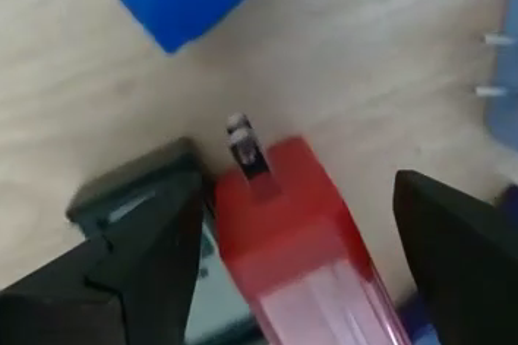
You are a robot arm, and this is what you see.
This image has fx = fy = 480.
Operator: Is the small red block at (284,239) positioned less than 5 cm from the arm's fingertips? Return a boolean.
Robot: True
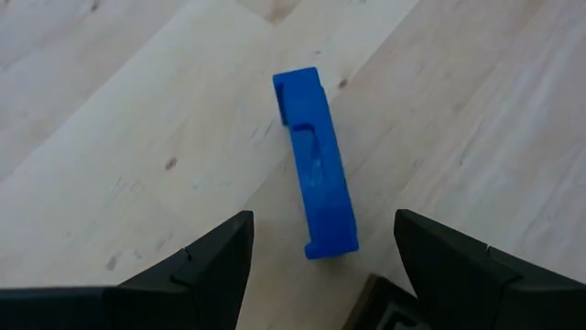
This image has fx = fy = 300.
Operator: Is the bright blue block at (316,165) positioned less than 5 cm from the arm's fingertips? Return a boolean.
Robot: True
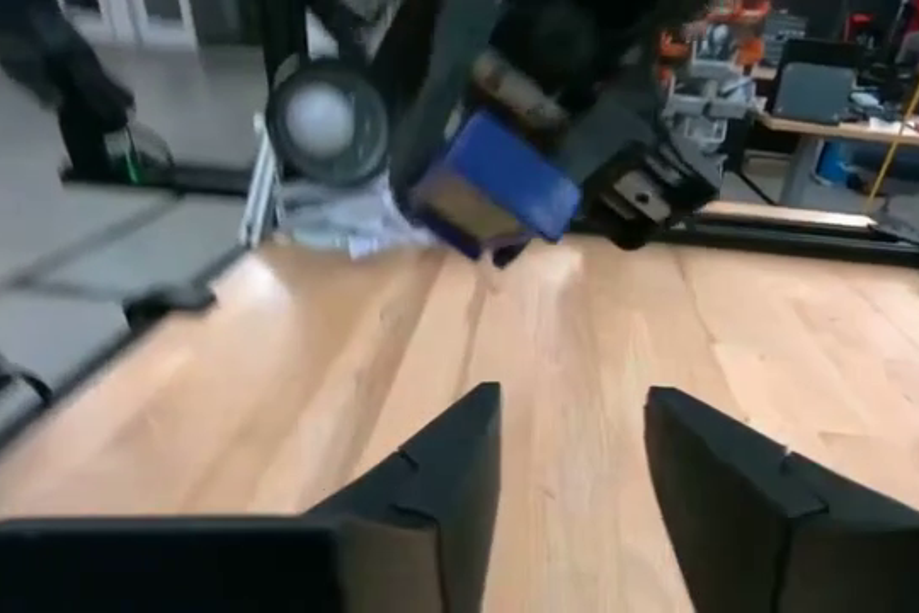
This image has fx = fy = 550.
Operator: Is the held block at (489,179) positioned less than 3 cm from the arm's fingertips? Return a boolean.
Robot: False
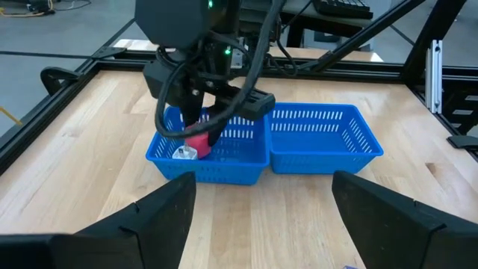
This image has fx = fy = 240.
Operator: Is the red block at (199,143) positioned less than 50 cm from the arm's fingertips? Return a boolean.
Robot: True
